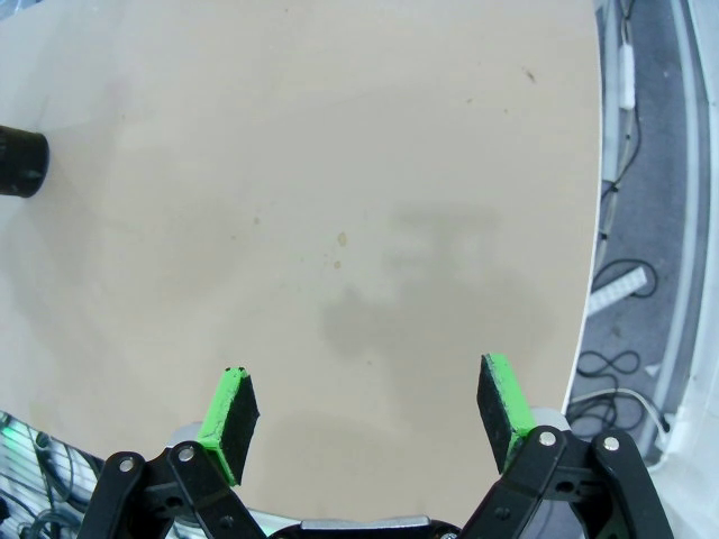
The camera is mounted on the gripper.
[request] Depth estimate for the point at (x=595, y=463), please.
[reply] Close to 8.7 centimeters.
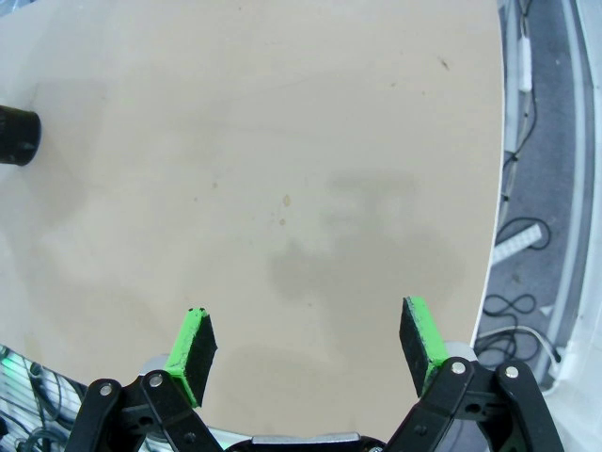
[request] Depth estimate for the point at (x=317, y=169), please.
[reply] Close to 34.1 centimeters.
